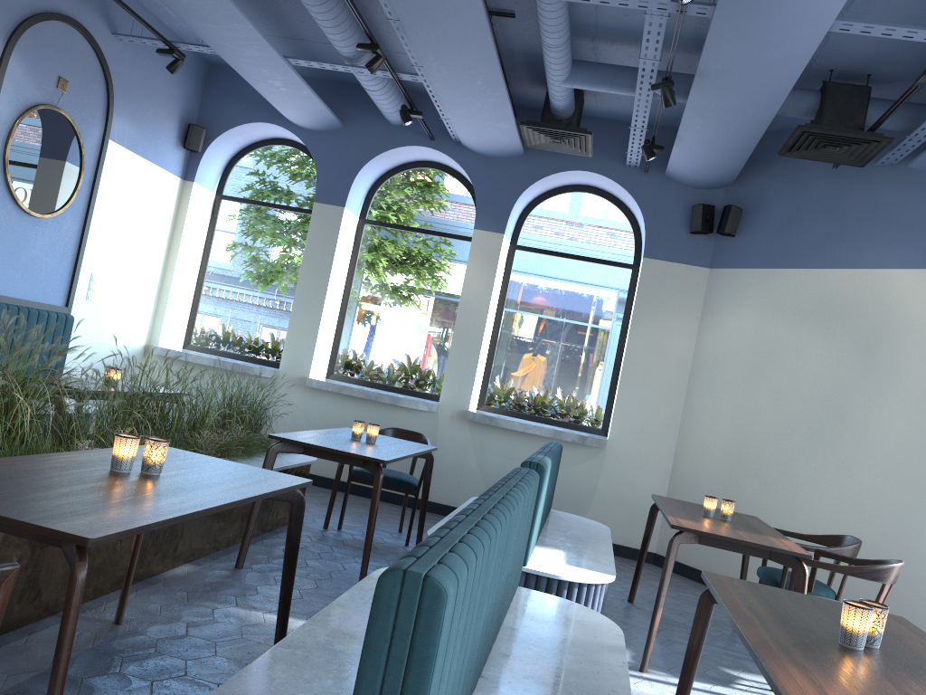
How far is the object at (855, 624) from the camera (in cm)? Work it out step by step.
Edges: (858, 601), (851, 648)
Actual size ≈ 13.5 cm
Size in pixels = √((858 − 851)² + (648 − 601)²) = 48 px
Focal length ≈ 800 px
Depth = focal length × actual size ÷ size in pixels = 800 × 13.5 ÷ 48 = 225.0 cm
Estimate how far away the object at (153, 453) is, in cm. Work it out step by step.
Edges: (158, 437), (151, 474)
Actual size ≈ 12.9 cm
Size in pixels = √((158 − 151)² + (474 − 437)²) = 38 px
Depth = focal length × actual size ÷ size in pixels = 800 × 12.9 ÷ 38 = 271.6 cm
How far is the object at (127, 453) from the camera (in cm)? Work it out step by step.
Edges: (127, 433), (122, 472)
Actual size ≈ 12.9 cm
Size in pixels = √((127 − 122)² + (472 − 433)²) = 39 px
Depth = focal length × actual size ÷ size in pixels = 800 × 12.9 ÷ 39 = 264.6 cm
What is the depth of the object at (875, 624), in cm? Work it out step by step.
Edges: (874, 601), (866, 646)
Actual size ≈ 13.1 cm
Size in pixels = √((874 − 866)² + (646 − 601)²) = 46 px
Depth = focal length × actual size ÷ size in pixels = 800 × 13.1 ÷ 46 = 227.8 cm
